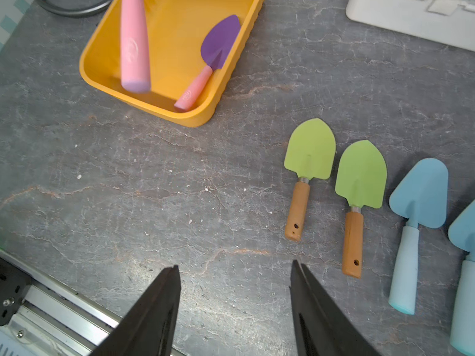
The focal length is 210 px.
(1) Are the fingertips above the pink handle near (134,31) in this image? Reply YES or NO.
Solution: NO
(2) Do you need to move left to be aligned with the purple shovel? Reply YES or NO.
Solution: YES
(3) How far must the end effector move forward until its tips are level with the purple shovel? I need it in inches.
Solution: 15.6 in
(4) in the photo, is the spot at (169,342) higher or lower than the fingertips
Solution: lower
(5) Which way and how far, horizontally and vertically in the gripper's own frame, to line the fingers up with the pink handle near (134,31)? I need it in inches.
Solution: 3.5 in to the left, then 4.2 in up
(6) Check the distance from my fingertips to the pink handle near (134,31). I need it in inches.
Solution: 8.1 in
